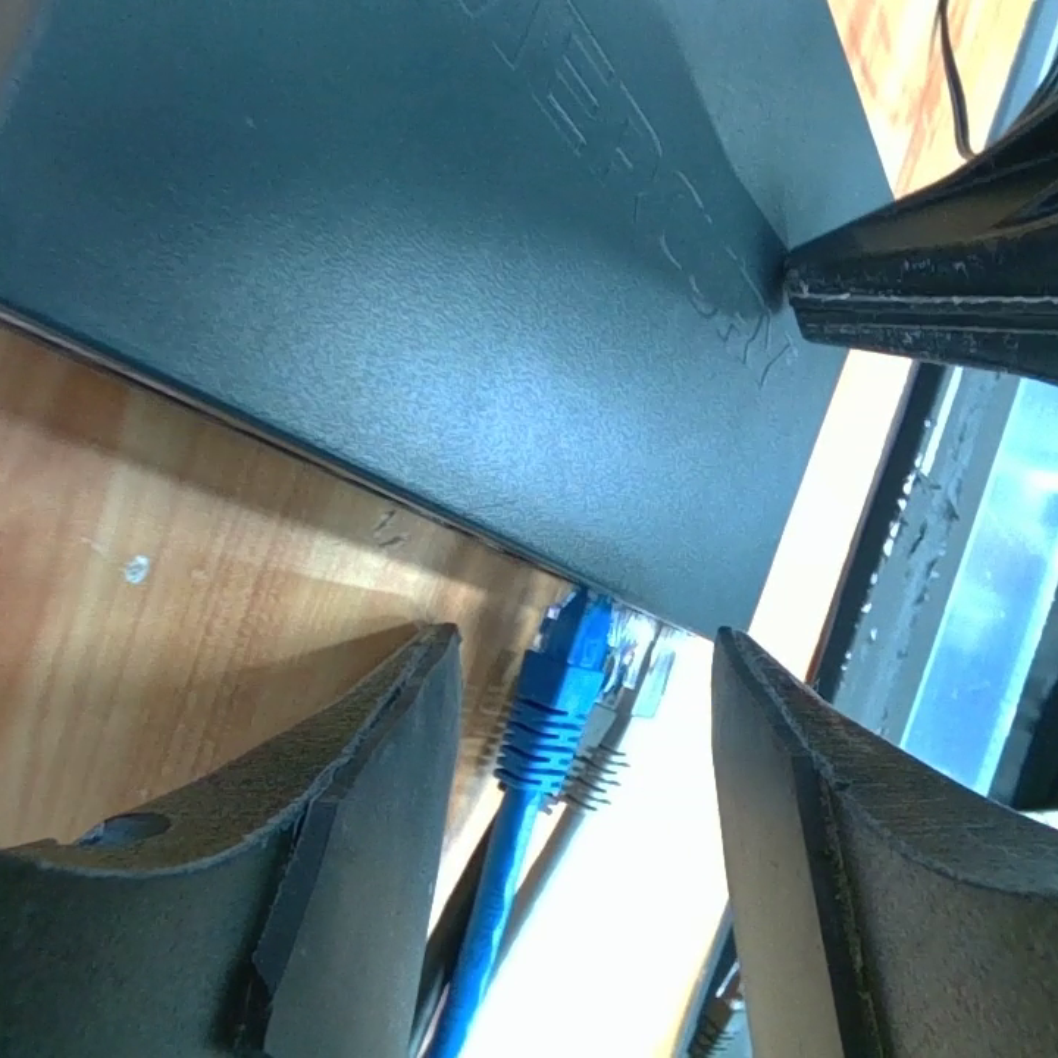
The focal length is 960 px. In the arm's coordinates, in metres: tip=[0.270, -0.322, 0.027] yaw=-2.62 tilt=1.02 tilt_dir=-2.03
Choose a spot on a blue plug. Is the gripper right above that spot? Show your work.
Blue plug: at (562, 694)
Going straight down, the gripper lands at: (483, 622)
Gap right in the image ≈ 0.007 m
Gap up in the image ≈ -0.013 m
Image right, in the arm's axes = (cos(yaw), sin(yaw)) = (cos(-2.62), sin(-2.62)) = (-0.867, -0.498)
Image up, in the arm's axes = (-sin(yaw), cos(yaw)) = (0.498, -0.867)
Move = gap right × image right + gap up × image up = 0.007 × (-0.867, -0.498) + (-0.013) × (0.498, -0.867) = (-0.013, 0.008) m
New position = tip + move = (0.270, -0.322) + (-0.013, 0.008) = (0.257, -0.314) m
Length of the move = √((-0.013)² + 0.008²) = 0.015 m
Lined up (within 0.02 m)? 0.015 < 0.02, so yes
